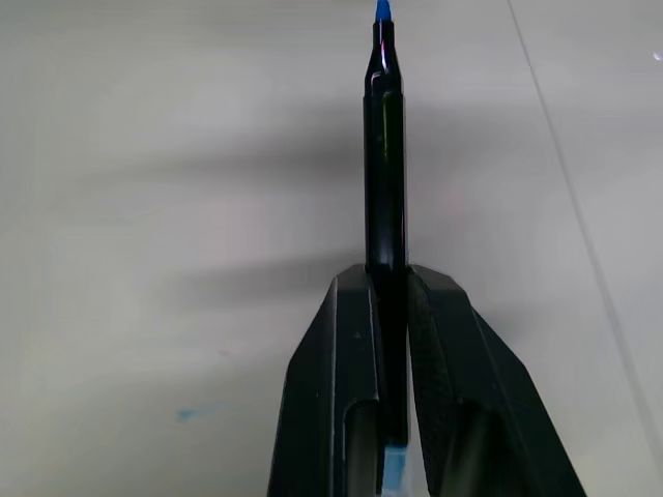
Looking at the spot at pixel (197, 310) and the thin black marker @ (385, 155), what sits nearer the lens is the thin black marker @ (385, 155).
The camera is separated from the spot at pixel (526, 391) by 6 centimeters.
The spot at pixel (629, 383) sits 21 centimeters from the camera.
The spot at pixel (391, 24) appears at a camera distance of 9 centimeters.
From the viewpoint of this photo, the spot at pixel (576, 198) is 23 centimeters away.
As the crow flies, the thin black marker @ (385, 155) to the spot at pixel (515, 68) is 19 centimeters.
